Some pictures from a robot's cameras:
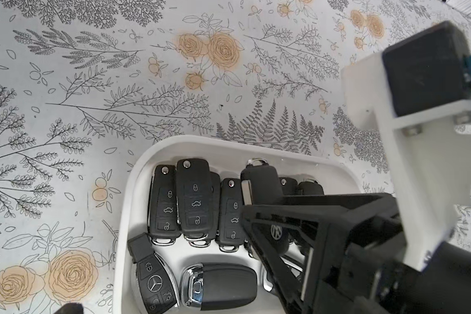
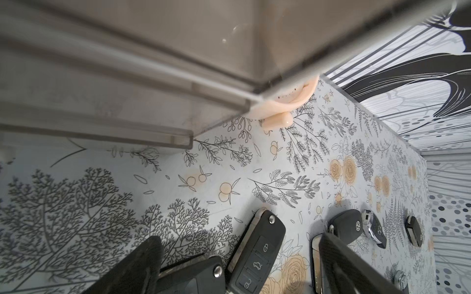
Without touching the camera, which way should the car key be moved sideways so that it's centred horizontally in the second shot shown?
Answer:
Left
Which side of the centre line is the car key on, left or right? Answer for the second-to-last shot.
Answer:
Left
